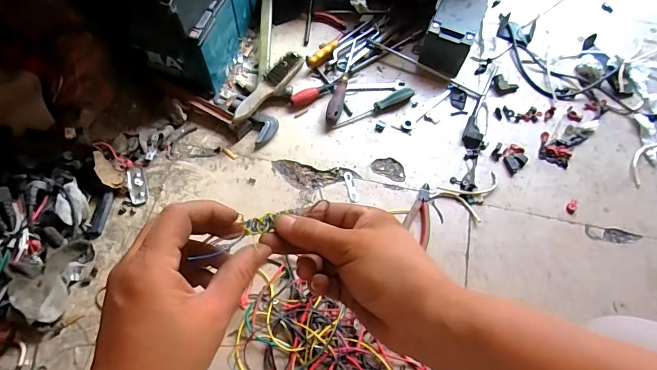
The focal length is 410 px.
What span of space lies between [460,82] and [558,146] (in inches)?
9.71

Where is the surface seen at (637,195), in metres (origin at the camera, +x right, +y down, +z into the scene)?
(0.617, 0.022, 0.813)

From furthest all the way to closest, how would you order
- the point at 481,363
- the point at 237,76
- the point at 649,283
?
1. the point at 237,76
2. the point at 649,283
3. the point at 481,363

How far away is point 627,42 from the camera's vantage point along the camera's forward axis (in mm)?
984

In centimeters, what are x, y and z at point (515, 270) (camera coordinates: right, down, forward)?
(34.1, 15.5, 74.2)

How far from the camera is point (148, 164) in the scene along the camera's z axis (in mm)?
804

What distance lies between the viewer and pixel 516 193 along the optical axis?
0.804 meters

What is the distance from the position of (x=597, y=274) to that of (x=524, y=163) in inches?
9.60

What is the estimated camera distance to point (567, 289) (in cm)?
73.5

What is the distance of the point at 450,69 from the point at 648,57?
48.3 cm

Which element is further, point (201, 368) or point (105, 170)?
point (105, 170)

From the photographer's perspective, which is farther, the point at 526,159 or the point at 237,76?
the point at 237,76

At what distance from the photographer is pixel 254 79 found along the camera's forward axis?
2.954ft

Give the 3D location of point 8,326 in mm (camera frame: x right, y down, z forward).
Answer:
(-513, 227, 651)

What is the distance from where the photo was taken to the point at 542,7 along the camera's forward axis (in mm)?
1012

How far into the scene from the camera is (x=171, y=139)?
0.827 meters

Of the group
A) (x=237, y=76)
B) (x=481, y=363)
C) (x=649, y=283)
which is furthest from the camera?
(x=237, y=76)

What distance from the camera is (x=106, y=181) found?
74.6 cm

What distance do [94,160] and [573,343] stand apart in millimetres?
778

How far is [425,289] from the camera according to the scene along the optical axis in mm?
233

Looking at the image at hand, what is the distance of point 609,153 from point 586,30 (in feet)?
1.107

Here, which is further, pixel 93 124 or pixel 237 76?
pixel 237 76

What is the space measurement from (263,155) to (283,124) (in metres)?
0.080
